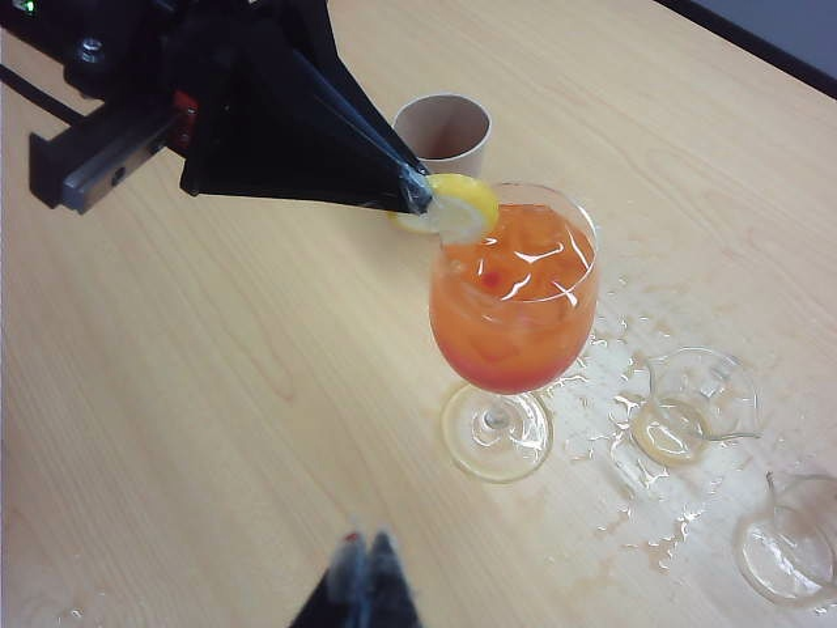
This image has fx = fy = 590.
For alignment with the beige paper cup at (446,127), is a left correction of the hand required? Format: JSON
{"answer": false}
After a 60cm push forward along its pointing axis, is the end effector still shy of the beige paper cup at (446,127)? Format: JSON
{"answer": false}
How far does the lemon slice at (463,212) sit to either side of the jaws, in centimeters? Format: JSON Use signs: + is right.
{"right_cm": 2.0}
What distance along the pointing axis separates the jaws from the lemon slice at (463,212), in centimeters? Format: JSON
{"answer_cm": 15.1}
